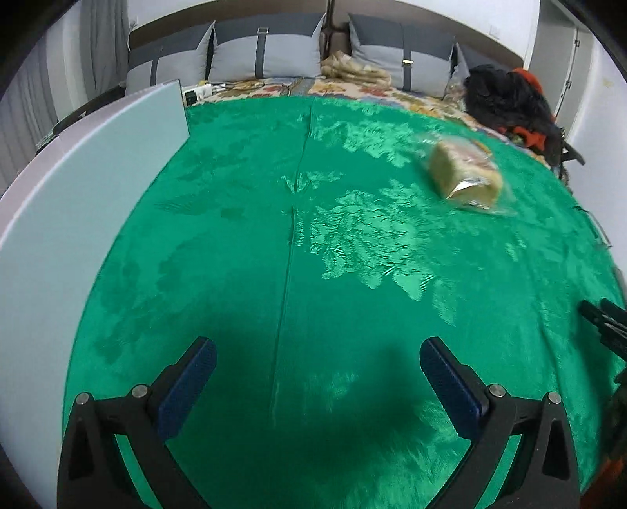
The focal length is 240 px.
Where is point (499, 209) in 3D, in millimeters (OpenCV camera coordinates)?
(223, -73, 227)

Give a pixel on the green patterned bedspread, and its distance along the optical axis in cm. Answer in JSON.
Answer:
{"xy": [313, 234], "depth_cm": 18.1}

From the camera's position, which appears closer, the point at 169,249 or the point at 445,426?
the point at 445,426

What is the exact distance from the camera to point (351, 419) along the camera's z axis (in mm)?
108

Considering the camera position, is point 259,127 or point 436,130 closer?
point 259,127

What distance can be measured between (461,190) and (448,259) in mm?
82

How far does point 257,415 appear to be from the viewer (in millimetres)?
107

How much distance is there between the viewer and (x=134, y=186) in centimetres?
18.9

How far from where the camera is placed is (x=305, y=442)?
0.10m

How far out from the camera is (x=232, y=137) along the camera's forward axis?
28.2cm

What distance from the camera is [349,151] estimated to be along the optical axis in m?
0.26

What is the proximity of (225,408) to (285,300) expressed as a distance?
2.94 inches

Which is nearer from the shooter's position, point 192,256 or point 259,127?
point 192,256

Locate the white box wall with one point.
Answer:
[78, 195]

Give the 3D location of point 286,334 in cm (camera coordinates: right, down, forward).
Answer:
(-1.7, 3.8, 13.5)

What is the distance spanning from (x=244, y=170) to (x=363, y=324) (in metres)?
0.19

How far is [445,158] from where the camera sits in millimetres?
206

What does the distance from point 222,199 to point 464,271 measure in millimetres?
217

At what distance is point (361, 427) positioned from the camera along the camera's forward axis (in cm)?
10.6
